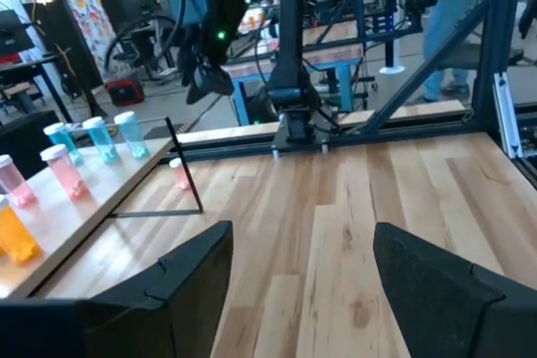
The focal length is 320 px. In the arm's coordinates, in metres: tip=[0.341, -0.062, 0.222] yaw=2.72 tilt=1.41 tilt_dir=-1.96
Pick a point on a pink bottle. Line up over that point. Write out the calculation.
Pink bottle: at (1, 167)
Where the gripper would land: below the picture
Gap right in the picture ≈ -0.351 m
Gap up in the picture ≈ 0.245 m
Picture right, in the arm's axes = (cos(yaw), sin(yaw)) = (cos(2.72), sin(2.72)) = (-0.912, 0.409)
Picture up, in the arm's axes = (-sin(yaw), cos(yaw)) = (-0.409, -0.912)
Move = gap right × picture right + gap up × picture up = -0.351 × (-0.912, 0.409) + 0.245 × (-0.409, -0.912) = (0.220, -0.367) m
Target = tip + move = (0.341, -0.062) + (0.220, -0.367) = (0.561, -0.429) m
Distance to move = √(0.220² + (-0.367)²) = 0.428 m
Lined up before moving (within 0.02 m)? 0.428 ≥ 0.02, so no
